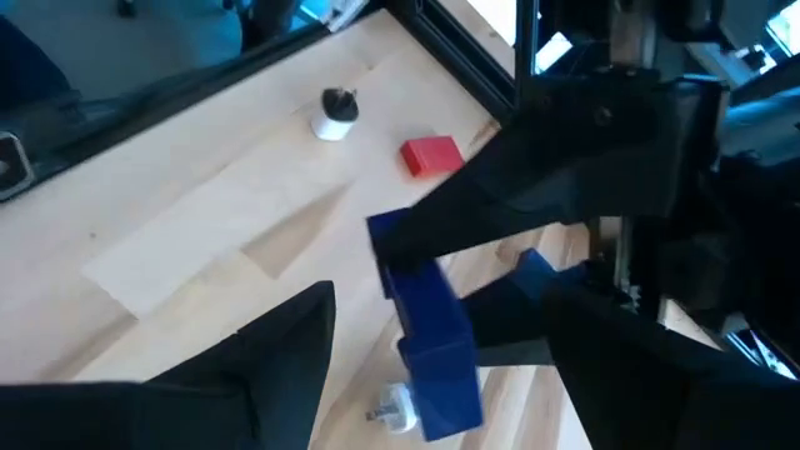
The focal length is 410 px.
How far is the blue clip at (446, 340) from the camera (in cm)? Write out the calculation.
Actual size ≈ 1.7 cm
Opposite edges: (400, 352), (472, 334)
Size in the image = √((472 − 400)² + (352 − 334)²) = 74 px
Distance = focal length × actual size / size in the image = 410 × 1.7 / 74 = 9.4 cm
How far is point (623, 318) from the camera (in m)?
0.080
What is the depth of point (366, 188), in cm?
35.5
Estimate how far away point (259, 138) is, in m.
0.319
